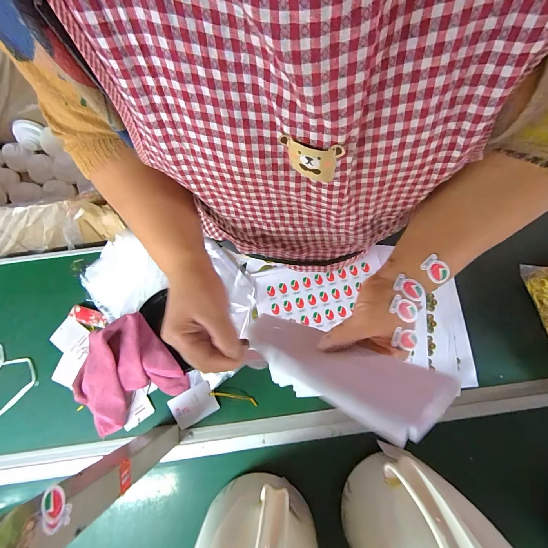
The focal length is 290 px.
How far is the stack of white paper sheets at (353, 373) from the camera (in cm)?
26.8
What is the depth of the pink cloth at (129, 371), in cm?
45.0
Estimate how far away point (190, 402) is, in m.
0.457
